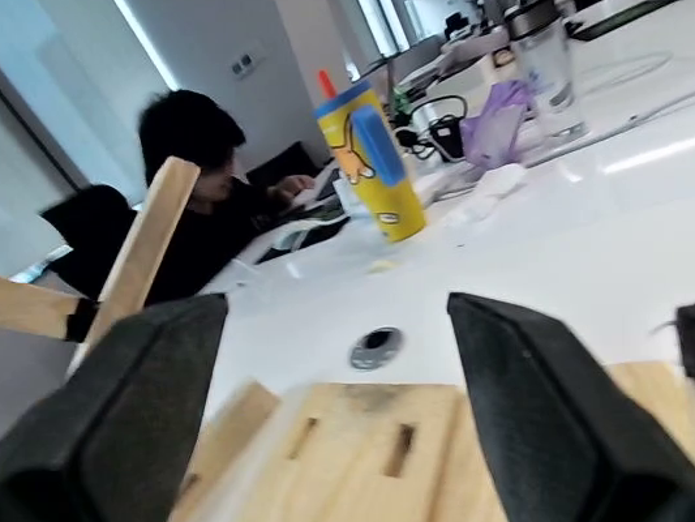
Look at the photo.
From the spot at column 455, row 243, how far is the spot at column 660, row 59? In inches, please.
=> 20.2 inches
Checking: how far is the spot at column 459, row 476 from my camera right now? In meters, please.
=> 0.197 meters
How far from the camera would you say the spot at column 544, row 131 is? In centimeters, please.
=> 58.8 centimeters
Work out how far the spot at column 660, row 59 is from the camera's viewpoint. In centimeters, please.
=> 67.7 centimeters
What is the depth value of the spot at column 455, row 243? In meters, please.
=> 0.482 meters
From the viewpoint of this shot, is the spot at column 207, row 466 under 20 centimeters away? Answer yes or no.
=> no
